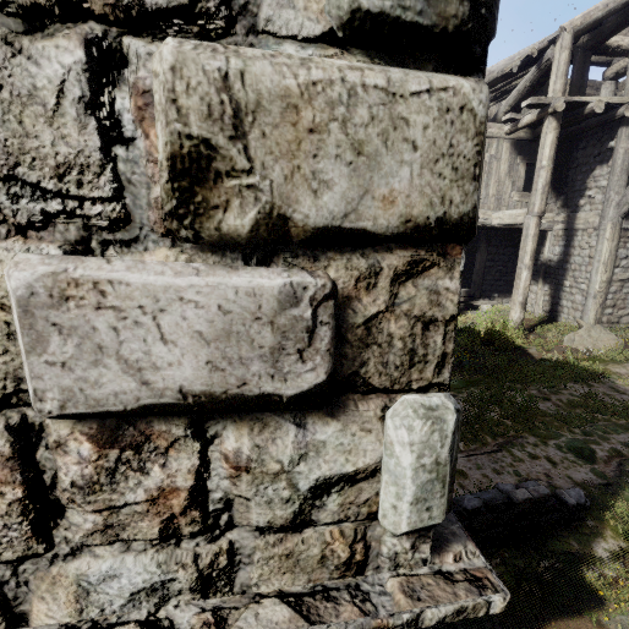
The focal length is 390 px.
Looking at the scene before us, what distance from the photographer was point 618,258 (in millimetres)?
10877

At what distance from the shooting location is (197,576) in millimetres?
1661

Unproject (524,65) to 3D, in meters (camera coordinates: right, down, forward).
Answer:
(6.19, -7.25, 11.56)

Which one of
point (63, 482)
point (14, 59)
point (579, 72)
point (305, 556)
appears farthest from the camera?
point (579, 72)

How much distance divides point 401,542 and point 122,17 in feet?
7.36

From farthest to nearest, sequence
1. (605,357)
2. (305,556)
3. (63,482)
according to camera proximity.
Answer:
(605,357) → (305,556) → (63,482)

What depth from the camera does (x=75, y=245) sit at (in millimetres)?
1348

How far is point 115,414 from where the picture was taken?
1.44 m

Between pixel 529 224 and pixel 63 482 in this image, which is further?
pixel 529 224

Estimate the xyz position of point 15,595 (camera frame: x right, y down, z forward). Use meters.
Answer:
(-1.17, 1.11, 1.56)

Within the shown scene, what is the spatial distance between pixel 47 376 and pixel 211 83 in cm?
107

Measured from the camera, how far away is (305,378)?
147 centimetres

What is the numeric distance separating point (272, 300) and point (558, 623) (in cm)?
409

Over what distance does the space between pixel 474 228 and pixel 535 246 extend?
11.2 meters

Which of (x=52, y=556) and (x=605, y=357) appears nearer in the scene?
(x=52, y=556)

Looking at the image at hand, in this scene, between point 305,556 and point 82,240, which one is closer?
point 82,240

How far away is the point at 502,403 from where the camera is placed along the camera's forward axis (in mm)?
6722

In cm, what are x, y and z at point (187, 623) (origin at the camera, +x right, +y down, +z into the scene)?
(-52, 129, 159)

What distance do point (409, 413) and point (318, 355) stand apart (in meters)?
0.46

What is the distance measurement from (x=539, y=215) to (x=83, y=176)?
39.4ft

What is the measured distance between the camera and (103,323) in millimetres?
1342

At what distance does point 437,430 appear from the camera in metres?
1.59

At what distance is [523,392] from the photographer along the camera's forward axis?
677 centimetres
